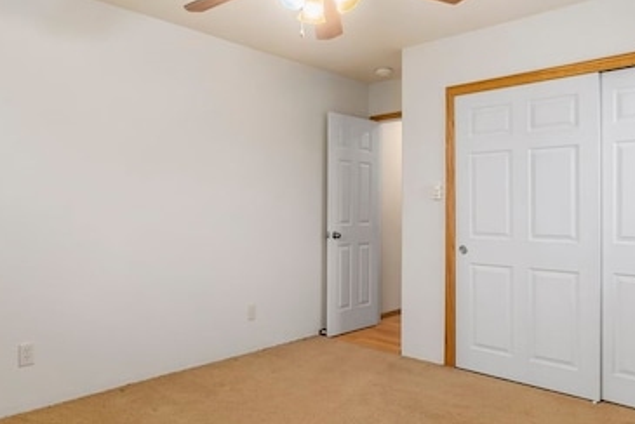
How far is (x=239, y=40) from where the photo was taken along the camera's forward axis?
12.6 feet

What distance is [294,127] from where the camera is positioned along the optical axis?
173 inches

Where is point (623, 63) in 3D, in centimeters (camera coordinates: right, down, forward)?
(176, -85, 303)

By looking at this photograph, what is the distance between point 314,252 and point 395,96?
1.73 m

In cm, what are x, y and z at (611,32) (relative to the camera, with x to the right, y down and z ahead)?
(171, -105, 308)

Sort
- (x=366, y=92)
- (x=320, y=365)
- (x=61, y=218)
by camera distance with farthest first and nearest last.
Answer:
(x=366, y=92)
(x=320, y=365)
(x=61, y=218)

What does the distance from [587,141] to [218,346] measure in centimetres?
286

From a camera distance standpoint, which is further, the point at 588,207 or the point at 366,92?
the point at 366,92

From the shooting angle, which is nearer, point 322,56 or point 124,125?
point 124,125

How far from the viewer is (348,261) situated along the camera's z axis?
15.5 feet

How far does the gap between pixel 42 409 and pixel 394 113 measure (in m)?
3.78

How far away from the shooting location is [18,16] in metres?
2.76

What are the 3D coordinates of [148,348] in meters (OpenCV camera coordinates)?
(-1.14, 0.92, 3.35)

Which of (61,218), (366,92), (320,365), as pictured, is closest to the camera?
(61,218)

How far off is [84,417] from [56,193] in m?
1.28

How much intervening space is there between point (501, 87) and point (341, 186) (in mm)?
1652

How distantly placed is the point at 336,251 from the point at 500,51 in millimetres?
2093

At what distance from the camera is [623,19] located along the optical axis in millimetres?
3035

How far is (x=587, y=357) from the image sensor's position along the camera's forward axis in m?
3.15

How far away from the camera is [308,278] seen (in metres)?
4.50

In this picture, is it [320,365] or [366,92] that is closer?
[320,365]

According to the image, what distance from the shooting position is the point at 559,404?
10.0 ft

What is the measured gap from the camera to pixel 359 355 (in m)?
3.98
